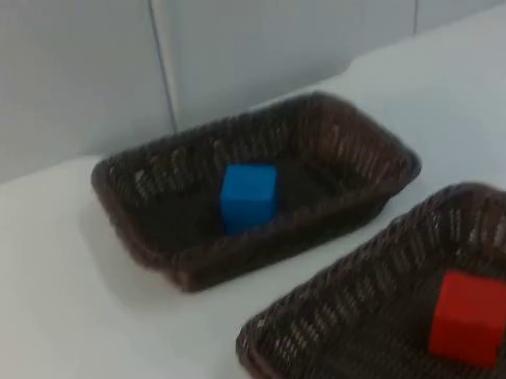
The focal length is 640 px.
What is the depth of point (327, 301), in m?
0.52
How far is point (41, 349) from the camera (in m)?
0.56
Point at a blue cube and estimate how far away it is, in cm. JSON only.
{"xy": [248, 196], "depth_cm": 59.3}
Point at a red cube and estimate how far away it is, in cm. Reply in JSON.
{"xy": [473, 305], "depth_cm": 48.0}
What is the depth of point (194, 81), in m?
0.81
